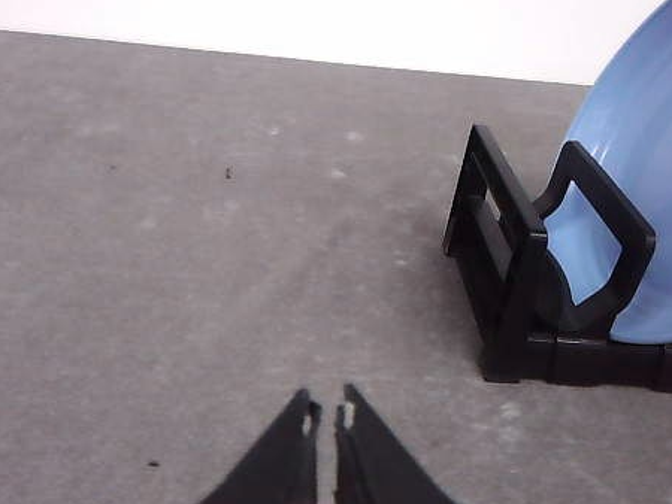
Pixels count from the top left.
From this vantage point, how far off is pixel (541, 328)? 12.6 inches
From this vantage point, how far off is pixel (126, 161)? 18.6 inches
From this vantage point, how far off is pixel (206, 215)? 16.5 inches
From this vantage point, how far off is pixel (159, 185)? 17.6 inches
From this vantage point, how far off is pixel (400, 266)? 15.6 inches
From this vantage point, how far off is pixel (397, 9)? 27.3 inches
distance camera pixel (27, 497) 9.4 inches
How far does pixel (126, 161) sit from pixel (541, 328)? 11.9 inches
